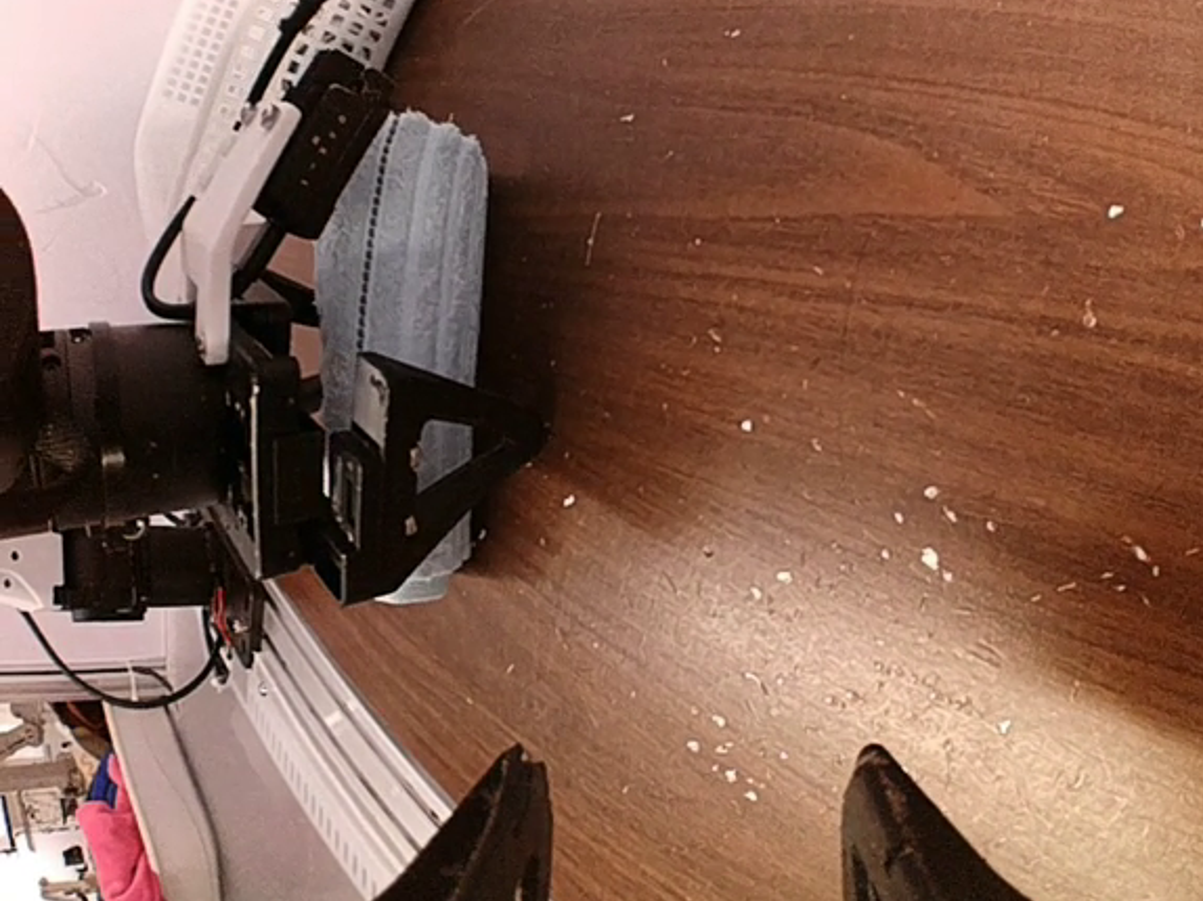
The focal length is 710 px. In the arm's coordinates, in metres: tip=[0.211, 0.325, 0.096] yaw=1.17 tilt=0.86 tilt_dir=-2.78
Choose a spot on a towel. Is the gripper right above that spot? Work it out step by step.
Towel: at (403, 244)
Going straight down, the gripper lands at: (912, 669)
Gap right in the picture ≈ -0.128 m
Gap up in the picture ≈ 0.123 m
Picture right, in the arm's axes = (cos(yaw), sin(yaw)) = (cos(1.17), sin(1.17)) = (0.390, 0.921)
Picture up, in the arm's axes = (-sin(yaw), cos(yaw)) = (-0.921, 0.390)
Move = gap right × picture right + gap up × picture up = -0.128 × (0.390, 0.921) + 0.123 × (-0.921, 0.390) = (-0.163, -0.070) m
Target = tip + move = (0.211, 0.325) + (-0.163, -0.070) = (0.048, 0.255) m
Distance to move = √((-0.163)² + (-0.070)²) = 0.177 m
Lined up (within 0.02 m)? 0.177 ≥ 0.02, so no
